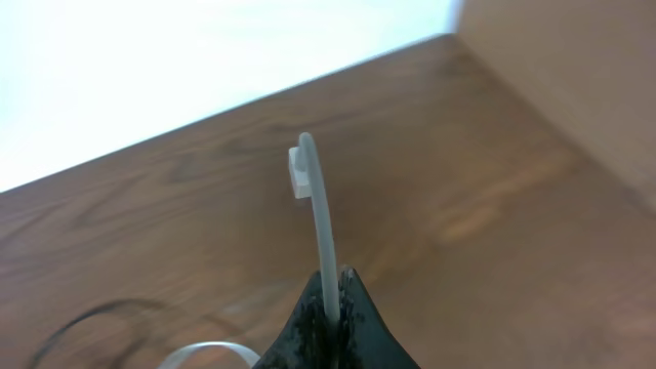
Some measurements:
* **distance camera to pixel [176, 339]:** 366 millimeters
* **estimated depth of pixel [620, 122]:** 423 millimeters
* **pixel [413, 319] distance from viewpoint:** 370 millimeters
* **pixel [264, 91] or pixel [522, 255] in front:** pixel [522, 255]
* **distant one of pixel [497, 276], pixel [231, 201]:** pixel [231, 201]
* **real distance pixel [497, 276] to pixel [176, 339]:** 376 millimeters
